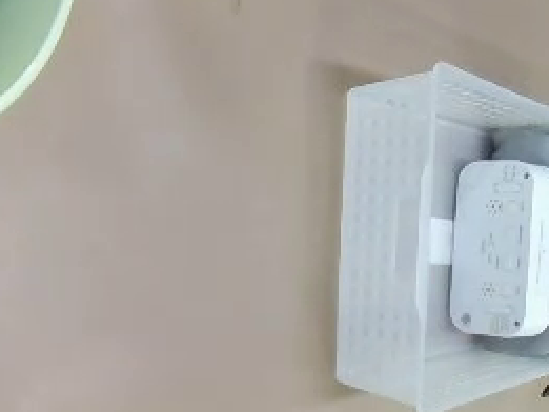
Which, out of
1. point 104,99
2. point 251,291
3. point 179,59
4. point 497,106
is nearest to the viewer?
point 104,99

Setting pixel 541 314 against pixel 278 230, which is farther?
pixel 541 314

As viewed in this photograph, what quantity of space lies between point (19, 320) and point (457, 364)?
34.8 centimetres

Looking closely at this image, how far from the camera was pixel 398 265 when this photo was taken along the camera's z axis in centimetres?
45.1

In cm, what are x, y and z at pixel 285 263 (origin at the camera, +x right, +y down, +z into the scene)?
(0.6, 3.5, 46.0)

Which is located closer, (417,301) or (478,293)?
(417,301)

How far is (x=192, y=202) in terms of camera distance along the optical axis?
1.342 feet

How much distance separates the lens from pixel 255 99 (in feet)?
1.448

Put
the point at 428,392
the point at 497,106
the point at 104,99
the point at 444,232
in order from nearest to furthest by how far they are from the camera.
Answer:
1. the point at 104,99
2. the point at 428,392
3. the point at 497,106
4. the point at 444,232

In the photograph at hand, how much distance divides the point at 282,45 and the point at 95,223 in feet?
0.542

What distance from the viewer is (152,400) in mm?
387

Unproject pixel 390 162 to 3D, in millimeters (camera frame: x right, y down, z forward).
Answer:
(70, -27, 464)

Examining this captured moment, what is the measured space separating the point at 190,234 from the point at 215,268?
0.026 meters

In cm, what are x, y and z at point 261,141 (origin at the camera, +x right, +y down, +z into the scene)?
(-0.8, -3.8, 44.6)

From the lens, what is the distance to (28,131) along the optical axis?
339mm

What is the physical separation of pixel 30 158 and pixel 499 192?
0.362m

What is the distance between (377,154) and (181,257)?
0.146 metres

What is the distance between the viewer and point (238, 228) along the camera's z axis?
0.434 m

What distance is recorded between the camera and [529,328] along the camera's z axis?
1.800ft

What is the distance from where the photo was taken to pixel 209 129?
1.369 ft

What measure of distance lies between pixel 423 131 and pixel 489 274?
0.174 m

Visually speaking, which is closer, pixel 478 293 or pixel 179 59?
pixel 179 59

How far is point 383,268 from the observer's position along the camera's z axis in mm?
462
